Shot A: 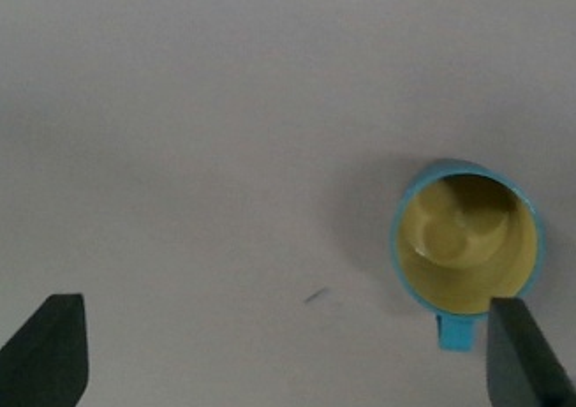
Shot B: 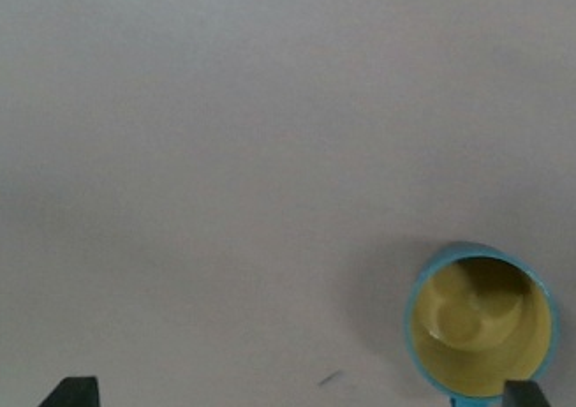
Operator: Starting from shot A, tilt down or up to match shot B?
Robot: up
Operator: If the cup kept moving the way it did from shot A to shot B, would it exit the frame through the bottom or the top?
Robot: the bottom
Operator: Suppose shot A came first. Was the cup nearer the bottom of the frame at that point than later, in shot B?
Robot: no
